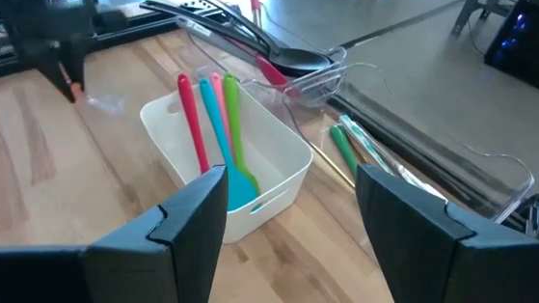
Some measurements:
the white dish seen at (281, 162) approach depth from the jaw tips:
28.0 cm
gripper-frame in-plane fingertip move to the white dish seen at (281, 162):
0.3 cm to the right; 13.7 cm down
